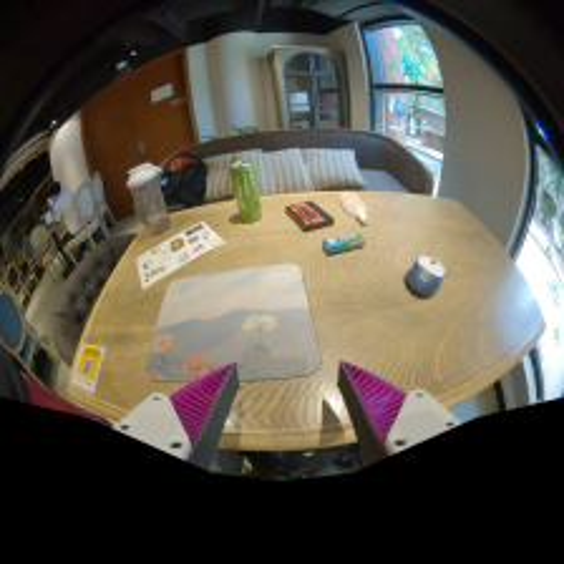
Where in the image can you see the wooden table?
(353, 290)
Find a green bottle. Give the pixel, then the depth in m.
(245, 190), 0.479 m
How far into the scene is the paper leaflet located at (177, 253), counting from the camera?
0.483 m
